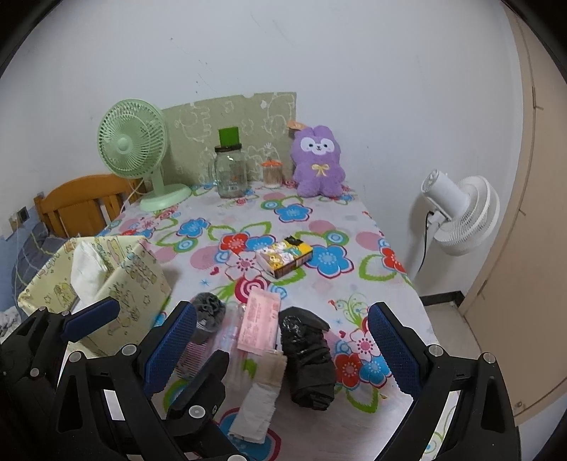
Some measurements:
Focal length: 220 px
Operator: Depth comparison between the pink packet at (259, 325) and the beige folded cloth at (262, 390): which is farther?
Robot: The pink packet.
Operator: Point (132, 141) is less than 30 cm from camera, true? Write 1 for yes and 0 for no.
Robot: 0
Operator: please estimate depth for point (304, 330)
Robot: 20.7 cm.
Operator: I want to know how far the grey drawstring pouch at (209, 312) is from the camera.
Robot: 20.5 cm.
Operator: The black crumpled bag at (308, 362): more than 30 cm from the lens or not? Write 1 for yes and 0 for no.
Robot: 0
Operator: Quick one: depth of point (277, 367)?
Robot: 17.9 cm.
